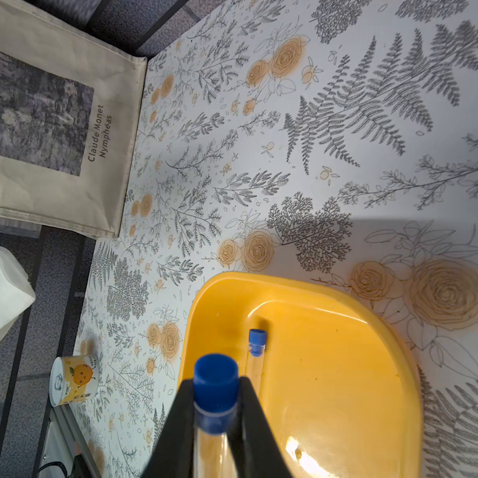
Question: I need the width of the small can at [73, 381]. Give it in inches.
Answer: about 3 in

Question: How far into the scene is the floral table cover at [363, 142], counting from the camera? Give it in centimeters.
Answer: about 21 cm

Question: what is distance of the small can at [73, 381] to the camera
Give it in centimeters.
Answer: about 46 cm

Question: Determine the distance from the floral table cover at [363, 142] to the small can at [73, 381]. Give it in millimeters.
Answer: about 524 mm

